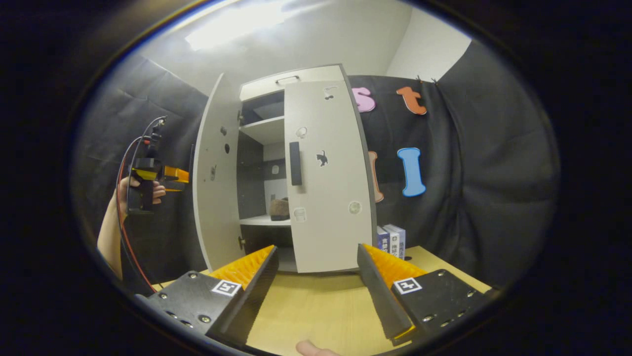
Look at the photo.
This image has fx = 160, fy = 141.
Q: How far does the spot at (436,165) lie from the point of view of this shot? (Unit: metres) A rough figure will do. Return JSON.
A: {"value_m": 0.75}
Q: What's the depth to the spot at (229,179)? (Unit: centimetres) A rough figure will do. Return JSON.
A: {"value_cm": 52}
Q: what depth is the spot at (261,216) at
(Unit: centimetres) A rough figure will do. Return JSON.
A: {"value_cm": 70}
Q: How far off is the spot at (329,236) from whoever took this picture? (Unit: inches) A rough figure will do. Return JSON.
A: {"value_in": 18}
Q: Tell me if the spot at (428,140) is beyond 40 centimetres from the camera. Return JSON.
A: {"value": true}
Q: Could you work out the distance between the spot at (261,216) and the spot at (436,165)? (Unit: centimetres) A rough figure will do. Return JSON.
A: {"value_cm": 103}
